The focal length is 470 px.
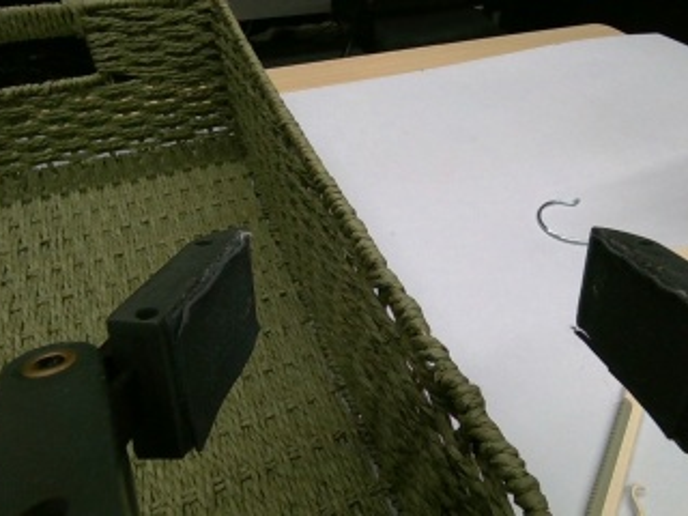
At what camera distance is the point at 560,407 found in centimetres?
24.3

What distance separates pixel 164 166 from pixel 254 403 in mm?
224

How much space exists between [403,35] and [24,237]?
3.037ft

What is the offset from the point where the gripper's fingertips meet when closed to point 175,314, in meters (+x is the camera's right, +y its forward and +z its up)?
(-0.041, -0.033, -0.013)

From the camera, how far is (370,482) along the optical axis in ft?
0.702

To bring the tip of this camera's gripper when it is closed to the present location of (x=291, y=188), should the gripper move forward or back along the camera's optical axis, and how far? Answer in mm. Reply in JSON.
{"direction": "forward", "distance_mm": 127}

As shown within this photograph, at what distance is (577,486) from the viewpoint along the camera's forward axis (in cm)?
21.5

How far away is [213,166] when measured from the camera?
1.260 feet

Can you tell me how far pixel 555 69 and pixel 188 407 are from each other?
58.4 cm

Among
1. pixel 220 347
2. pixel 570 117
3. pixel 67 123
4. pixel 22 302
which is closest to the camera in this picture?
pixel 220 347

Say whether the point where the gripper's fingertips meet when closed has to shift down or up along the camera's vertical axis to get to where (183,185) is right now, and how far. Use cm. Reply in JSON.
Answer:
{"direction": "up", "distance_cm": 5.0}

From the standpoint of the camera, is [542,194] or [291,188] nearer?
[291,188]

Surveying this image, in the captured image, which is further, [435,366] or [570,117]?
[570,117]

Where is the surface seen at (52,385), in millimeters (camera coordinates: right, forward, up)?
(-39, 67, -17)

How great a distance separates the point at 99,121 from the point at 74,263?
0.399 feet

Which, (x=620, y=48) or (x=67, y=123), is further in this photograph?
(x=620, y=48)

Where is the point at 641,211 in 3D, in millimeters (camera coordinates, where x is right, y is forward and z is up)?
(241, 355, 38)

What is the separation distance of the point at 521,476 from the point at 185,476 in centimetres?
16.7

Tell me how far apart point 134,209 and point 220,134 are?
102 mm

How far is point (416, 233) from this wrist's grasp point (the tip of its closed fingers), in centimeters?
23.4

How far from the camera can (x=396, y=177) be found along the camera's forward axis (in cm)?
38.3

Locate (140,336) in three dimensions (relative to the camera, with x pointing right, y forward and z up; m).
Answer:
(-0.030, 0.072, -0.012)

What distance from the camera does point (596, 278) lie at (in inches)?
3.61

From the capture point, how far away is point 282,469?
21.9 centimetres

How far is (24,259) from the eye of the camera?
314mm

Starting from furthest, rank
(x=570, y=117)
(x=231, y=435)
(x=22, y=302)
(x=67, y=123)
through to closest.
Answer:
(x=570, y=117), (x=67, y=123), (x=22, y=302), (x=231, y=435)

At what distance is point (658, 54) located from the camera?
1.871 feet
